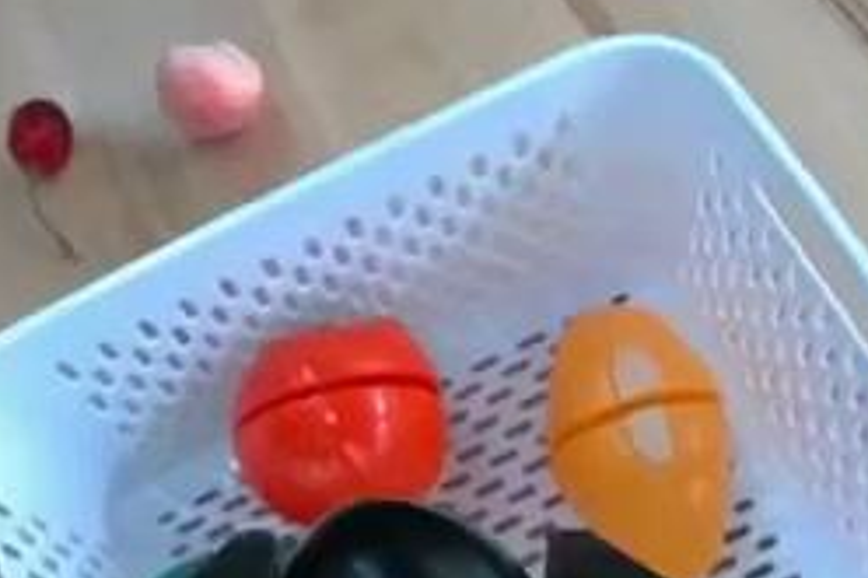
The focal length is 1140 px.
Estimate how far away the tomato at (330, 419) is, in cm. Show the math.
Actual span ≈ 5.2 cm
Opposite edges: (236, 442), (443, 392)
Span in pixels = sqrt((443 - 236)^2 + (442 - 392)^2) = 213 px
Depth = focal length * actual span / span in pixels = 1140 * 5.2 / 213 = 27.8 cm
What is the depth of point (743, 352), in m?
0.292
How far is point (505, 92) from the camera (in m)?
0.255
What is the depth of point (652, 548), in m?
0.273
